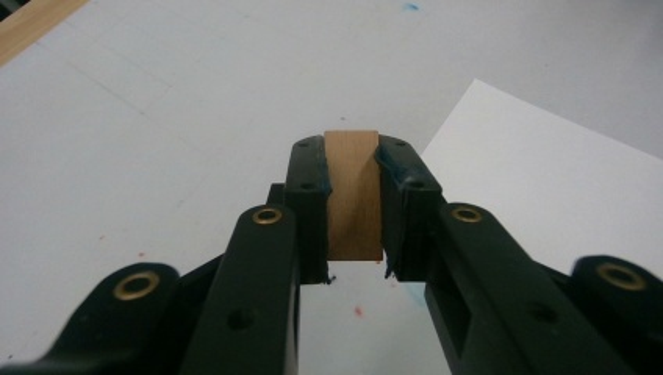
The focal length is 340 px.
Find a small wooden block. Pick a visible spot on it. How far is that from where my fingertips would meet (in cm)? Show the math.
Where the fingertips would meet: pixel (346, 173), depth: about 10.8 cm
Small wooden block: pixel (352, 203), depth: about 10.3 cm
Forward = object depth - fingertip depth = 10.3 - 10.8 = -0.5 cm
Right of the fingertips: about 0.2 cm
Down from the fingertips: about 1.0 cm
Distance = sqrt(forward^2 + right^2 + down^2) = sqrt((-0.5)^2 + 0.2^2 + 1.0^2) = 1.1 cm
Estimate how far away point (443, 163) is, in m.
0.21
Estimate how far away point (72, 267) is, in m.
0.21
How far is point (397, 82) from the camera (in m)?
0.24
